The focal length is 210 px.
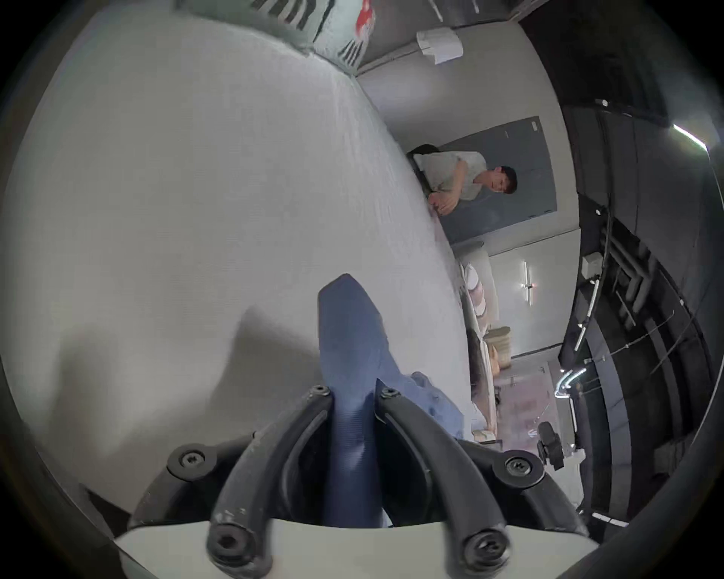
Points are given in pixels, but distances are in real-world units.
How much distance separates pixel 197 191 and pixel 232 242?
2.27 inches

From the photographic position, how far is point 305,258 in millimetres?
232

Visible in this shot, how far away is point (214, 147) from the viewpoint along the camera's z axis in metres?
0.148

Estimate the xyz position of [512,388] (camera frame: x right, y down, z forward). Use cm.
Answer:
(442.8, 294.8, 490.4)

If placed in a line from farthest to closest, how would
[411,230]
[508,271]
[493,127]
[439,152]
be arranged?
[508,271] > [493,127] > [439,152] > [411,230]

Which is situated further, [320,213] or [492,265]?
[492,265]

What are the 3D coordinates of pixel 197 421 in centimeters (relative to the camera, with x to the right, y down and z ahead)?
(-11.0, 8.8, 9.6)

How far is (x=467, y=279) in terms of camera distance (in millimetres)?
2838

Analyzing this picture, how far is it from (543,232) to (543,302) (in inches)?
66.08

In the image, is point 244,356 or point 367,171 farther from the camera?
point 367,171

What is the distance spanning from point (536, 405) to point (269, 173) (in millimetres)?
7074

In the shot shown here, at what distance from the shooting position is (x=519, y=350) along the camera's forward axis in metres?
4.453

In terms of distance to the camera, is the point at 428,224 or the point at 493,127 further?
the point at 493,127

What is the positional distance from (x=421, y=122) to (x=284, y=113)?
260.5cm

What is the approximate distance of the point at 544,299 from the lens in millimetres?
3298

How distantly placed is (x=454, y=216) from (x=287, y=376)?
318.4cm

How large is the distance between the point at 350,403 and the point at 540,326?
5.585 meters

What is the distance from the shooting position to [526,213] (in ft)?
7.969

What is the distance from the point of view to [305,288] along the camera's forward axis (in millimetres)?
221

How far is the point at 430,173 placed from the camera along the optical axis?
1.526 metres

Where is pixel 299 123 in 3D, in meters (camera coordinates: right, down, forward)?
(-0.105, -0.279, 0.280)

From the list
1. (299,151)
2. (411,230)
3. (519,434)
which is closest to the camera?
(299,151)

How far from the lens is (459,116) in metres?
1.843
